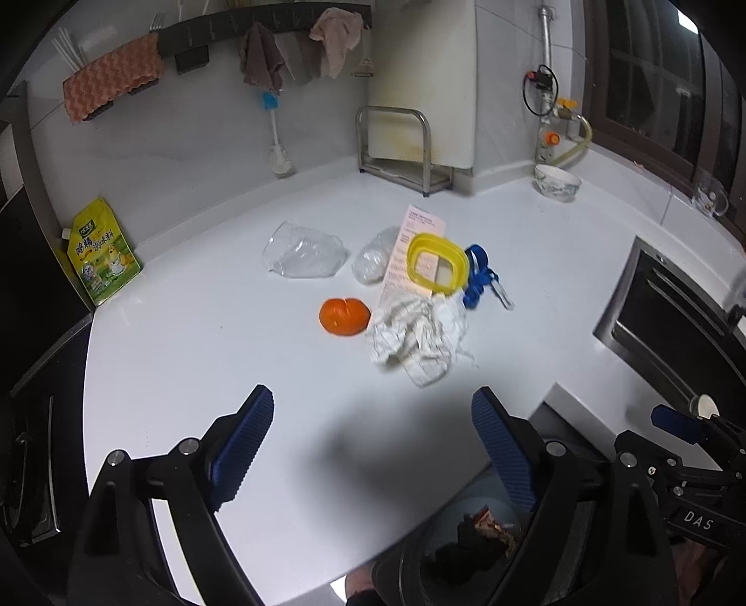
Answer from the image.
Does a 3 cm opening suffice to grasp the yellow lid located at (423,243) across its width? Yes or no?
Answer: no
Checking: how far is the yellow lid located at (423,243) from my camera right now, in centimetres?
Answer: 32.4 cm
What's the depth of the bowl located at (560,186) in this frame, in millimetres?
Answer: 470 mm
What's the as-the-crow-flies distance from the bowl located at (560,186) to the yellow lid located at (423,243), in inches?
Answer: 16.4 in
